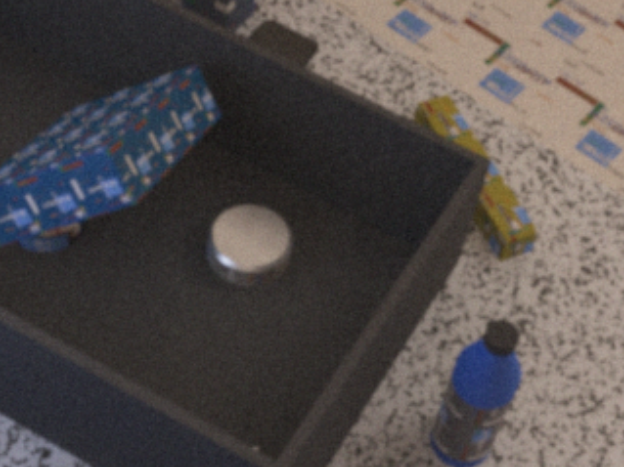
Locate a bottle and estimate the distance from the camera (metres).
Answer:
(478,397), 1.211 metres

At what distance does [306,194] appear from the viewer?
4.894 feet

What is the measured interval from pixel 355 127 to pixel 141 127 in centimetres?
22.8

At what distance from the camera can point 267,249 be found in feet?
4.590

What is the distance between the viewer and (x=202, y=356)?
1.357m

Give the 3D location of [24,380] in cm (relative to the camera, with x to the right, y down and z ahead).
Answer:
(-25.0, 12.8, 122.0)

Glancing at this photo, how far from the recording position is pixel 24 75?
155.1 cm

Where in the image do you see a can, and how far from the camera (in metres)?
(249, 245), 1.400 metres

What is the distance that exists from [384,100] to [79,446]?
22.06 inches

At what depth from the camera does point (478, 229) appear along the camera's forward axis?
1492mm

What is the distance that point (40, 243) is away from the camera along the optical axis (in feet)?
4.573

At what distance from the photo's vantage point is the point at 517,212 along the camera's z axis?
4.804 ft

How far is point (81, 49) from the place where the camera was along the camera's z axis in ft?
5.004

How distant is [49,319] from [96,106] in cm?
21.9

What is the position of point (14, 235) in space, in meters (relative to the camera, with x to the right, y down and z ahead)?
(-0.272, 0.002, 1.285)

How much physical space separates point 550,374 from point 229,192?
0.388m
